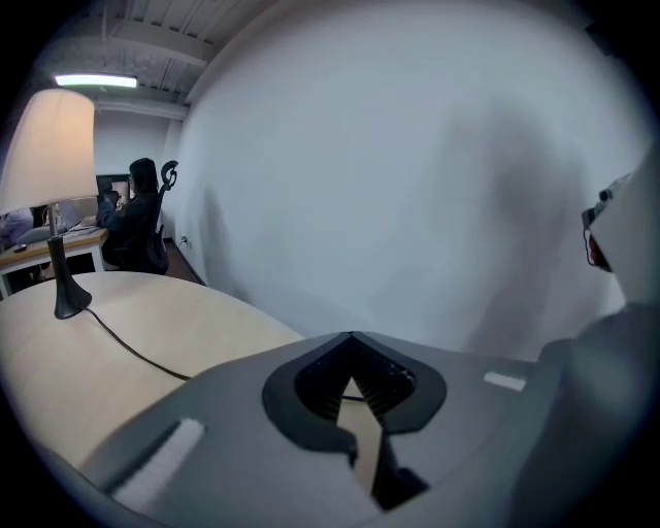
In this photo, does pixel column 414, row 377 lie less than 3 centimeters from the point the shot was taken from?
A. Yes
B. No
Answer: B. No
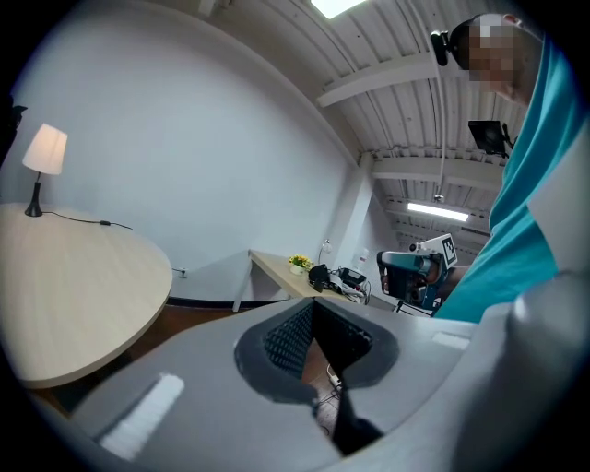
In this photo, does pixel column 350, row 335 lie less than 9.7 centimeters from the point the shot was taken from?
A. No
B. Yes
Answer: B. Yes
